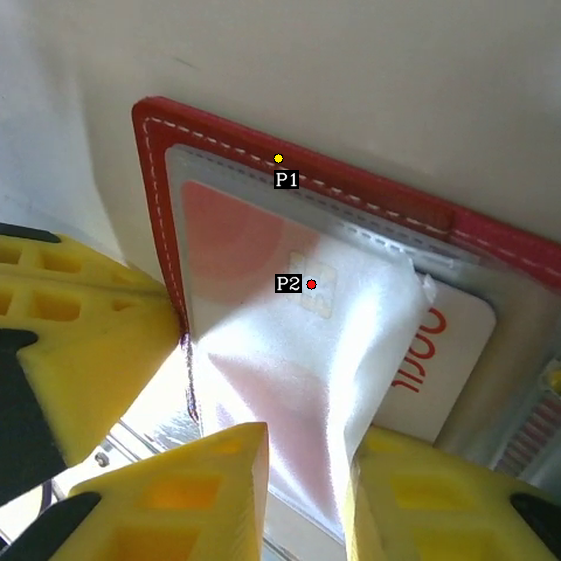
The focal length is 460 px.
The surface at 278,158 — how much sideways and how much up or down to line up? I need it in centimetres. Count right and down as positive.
-0.4, -5.8
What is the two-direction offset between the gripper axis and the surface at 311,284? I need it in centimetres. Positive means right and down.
0.1, -3.8
